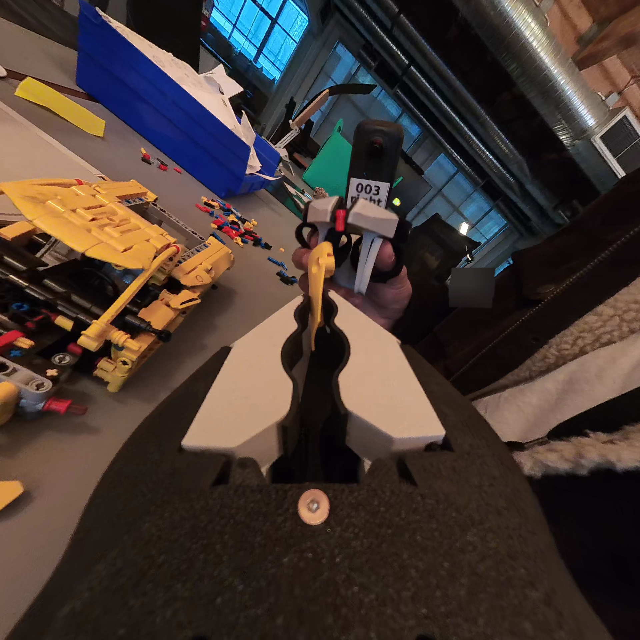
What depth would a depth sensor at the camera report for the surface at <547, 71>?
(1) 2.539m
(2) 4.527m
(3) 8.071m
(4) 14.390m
1
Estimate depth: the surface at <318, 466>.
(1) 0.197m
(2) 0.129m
1
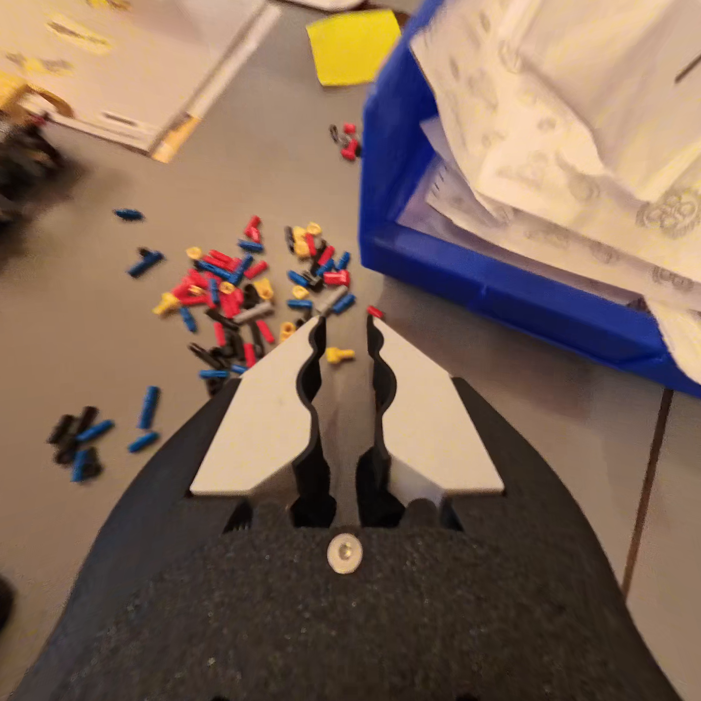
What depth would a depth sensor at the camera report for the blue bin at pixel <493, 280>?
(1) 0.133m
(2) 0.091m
1
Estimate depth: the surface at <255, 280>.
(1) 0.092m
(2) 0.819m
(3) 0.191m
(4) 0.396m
3
